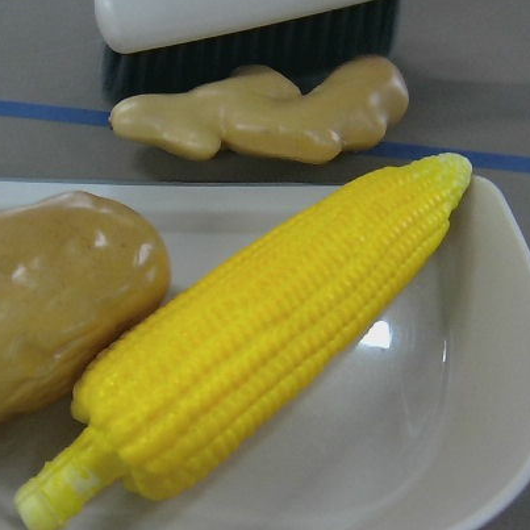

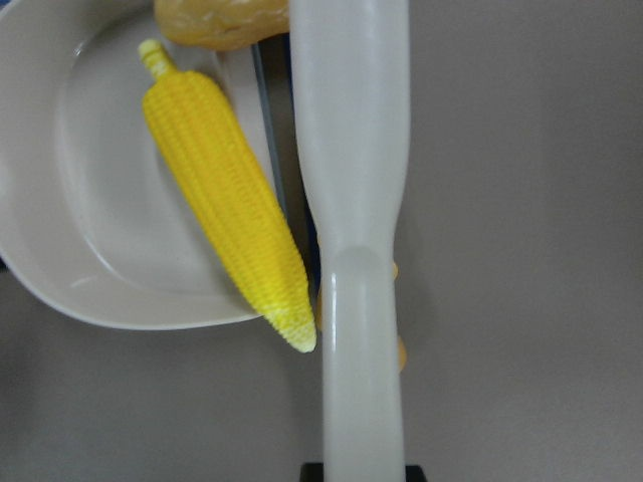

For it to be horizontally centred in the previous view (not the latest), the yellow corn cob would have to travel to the right.
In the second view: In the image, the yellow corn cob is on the left.
